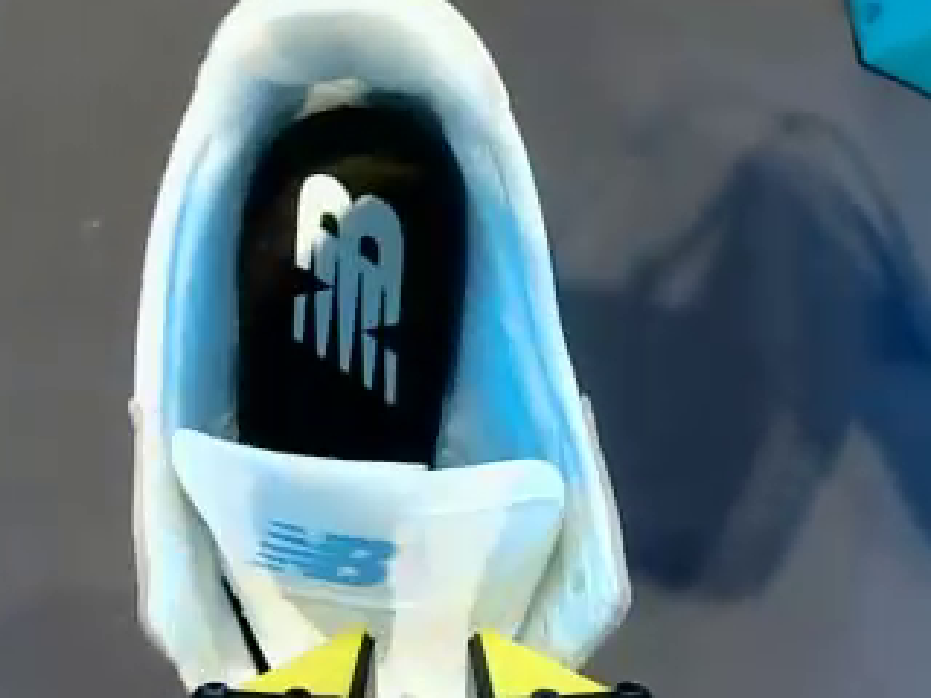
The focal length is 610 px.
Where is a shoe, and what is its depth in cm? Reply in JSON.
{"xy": [394, 324], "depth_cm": 15.8}
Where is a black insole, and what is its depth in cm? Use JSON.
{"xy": [356, 216], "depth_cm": 15.1}
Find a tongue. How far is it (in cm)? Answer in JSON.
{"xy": [420, 556], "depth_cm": 10.7}
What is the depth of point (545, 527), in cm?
10.8
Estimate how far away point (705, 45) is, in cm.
19.7
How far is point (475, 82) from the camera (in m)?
0.093
